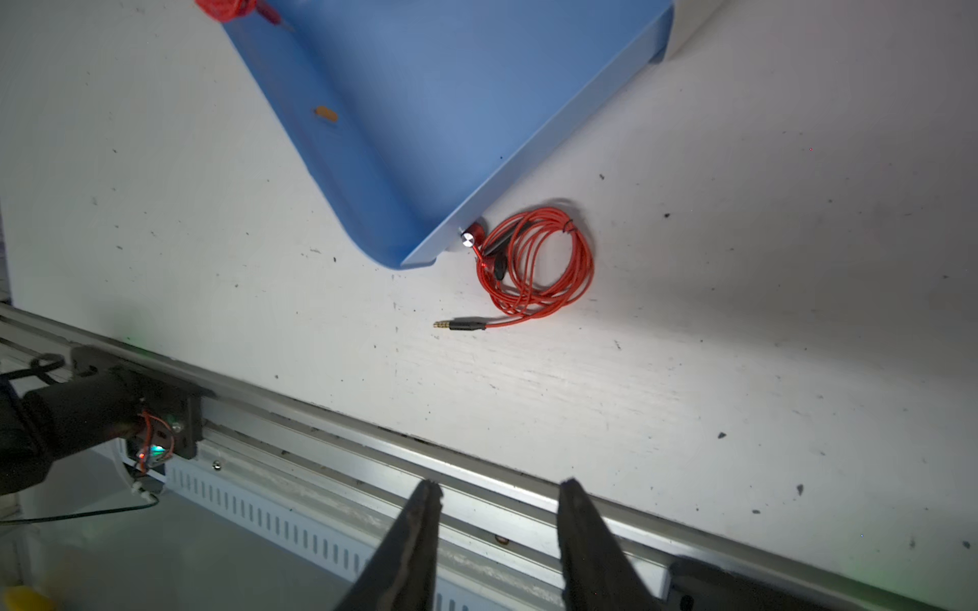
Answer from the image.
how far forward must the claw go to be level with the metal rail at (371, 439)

Close to 12.9cm.

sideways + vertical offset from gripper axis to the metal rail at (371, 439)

Shift 9.5cm to the left and 11.8cm down.

